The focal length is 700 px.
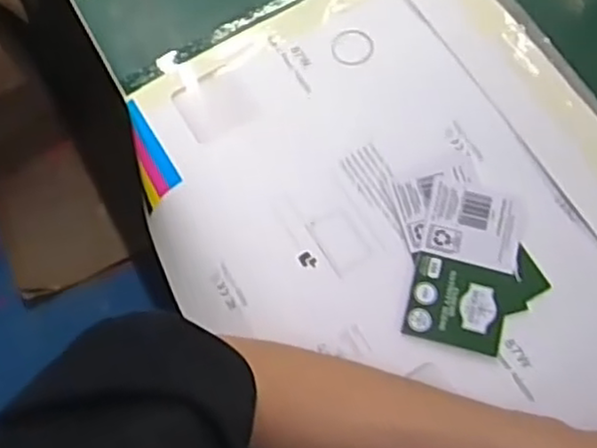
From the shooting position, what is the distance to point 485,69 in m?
0.589

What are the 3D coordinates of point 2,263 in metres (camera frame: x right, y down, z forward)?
(-0.568, 0.076, 1.325)

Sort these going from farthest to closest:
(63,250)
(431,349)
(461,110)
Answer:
(63,250) > (461,110) > (431,349)

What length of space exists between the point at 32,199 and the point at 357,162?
95.7cm

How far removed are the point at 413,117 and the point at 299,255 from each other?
0.148m

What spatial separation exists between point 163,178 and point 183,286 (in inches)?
3.55

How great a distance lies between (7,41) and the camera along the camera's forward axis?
3.552 feet

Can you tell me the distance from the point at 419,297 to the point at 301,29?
0.829 ft

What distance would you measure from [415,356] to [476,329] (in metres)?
0.048

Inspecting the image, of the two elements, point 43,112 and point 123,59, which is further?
point 43,112

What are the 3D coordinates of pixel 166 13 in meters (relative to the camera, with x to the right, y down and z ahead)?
(-0.119, -0.190, 0.627)

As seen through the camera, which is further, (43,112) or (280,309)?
(43,112)

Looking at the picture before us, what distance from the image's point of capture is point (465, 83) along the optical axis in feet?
1.922

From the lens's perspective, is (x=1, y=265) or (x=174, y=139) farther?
(x=1, y=265)

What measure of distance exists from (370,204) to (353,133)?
64 mm

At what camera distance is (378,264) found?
538 millimetres

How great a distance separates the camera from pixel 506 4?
625 millimetres

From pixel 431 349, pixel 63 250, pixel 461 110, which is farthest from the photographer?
pixel 63 250

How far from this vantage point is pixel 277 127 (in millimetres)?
577

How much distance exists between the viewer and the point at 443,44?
1.961 ft

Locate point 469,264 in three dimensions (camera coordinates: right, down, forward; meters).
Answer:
(0.127, 0.030, 0.532)

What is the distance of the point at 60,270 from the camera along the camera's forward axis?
50.94 inches

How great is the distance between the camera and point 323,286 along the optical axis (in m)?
0.536
